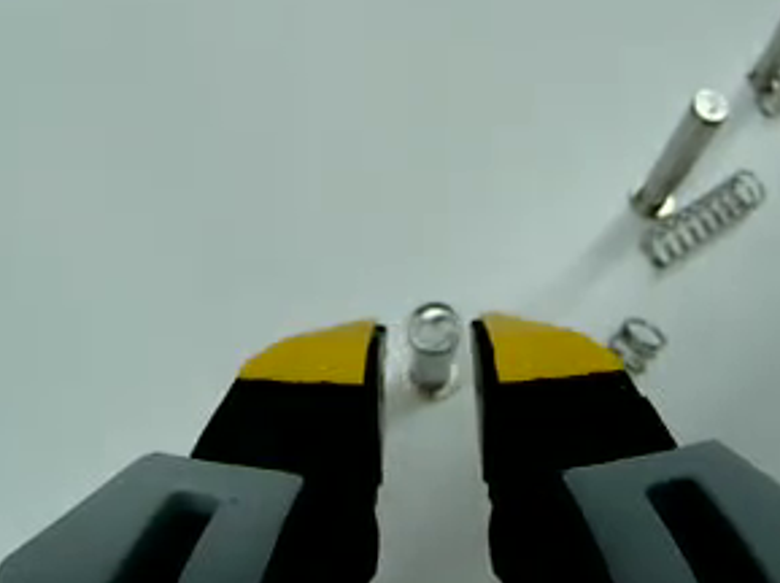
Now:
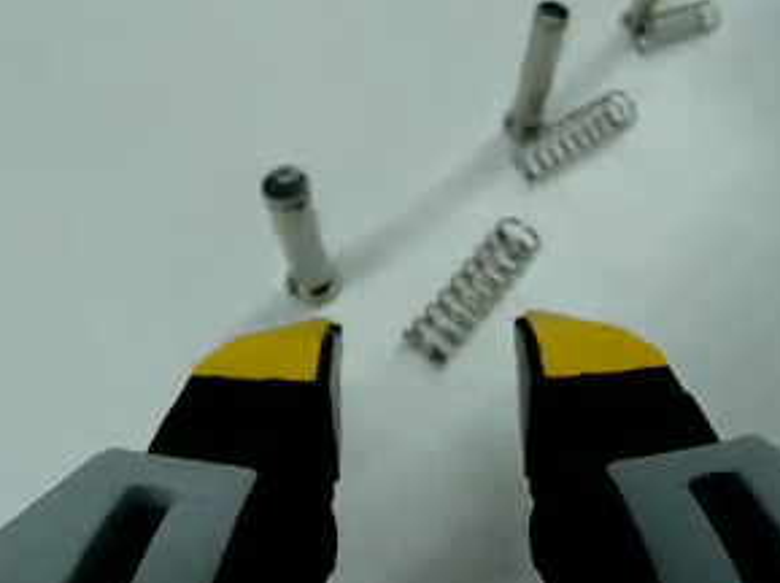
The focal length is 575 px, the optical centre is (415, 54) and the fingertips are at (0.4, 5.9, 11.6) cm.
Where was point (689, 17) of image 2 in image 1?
out of view
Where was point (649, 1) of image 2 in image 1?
[778, 59]
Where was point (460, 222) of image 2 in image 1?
[584, 314]
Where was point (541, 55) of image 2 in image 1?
[687, 146]
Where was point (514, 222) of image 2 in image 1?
[639, 323]
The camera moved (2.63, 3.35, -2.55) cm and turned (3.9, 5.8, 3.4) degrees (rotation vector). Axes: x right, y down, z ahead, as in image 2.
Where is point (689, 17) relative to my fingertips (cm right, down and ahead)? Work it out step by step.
In image 1: out of view, so can't triangulate
Depth by eye ≈ 25.8 cm
Right of the camera ≈ 13.4 cm
Down from the camera ≈ -1.8 cm
From the fingertips = (right, down, depth) − fingertips = (13.4, -1.8, 25.8) − (0.4, 5.9, 11.6) = (13.0, -7.7, 14.2) cm
Between the fingers? no
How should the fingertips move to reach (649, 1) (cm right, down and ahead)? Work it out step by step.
In image 1: (778, 59)
Lens distortion: large, but it mostly cancels out here
Corrected for the turn = (778, 59) rotated by (-3.9, -5.8, -3.4) degrees = (703, 78)
Disparity in y = 78 − 1 = 77 px
Pixels from centre = 78 − 54 = 24 px
Depth = (focal length × move down − pixels from centre × move ahead) ÷ disparity = (575 × 3.35 − 24 × (-2.55)) ÷ 77 = (1926.25 − (-61.2)) ÷ 77 = 1987.45 ÷ 77 = 25.8 cm
Right of the camera ≈ 11.1 cm
Down from the camera ≈ -2.5 cm
From the fingertips = (right, down, depth) − fingertips = (11.1, -2.5, 25.8) − (0.4, 5.9, 11.6) = (10.7, -8.4, 14.2) cm
Between the fingers? no
